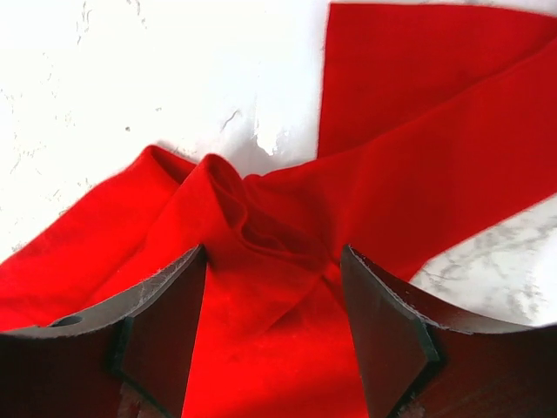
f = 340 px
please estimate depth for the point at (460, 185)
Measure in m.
About 0.142 metres.
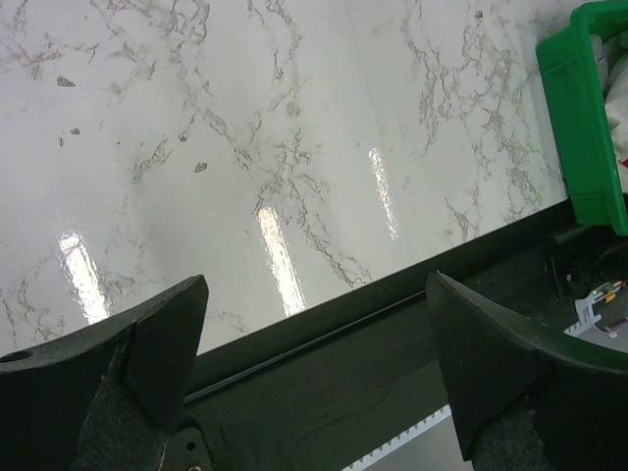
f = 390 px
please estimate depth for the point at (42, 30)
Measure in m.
About 0.257 metres.
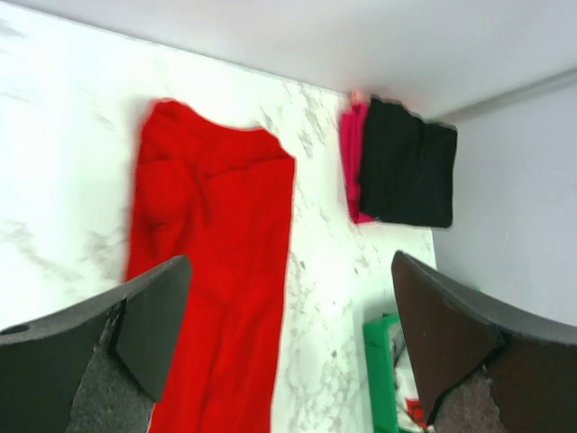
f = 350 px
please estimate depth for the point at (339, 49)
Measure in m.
About 0.533 metres.
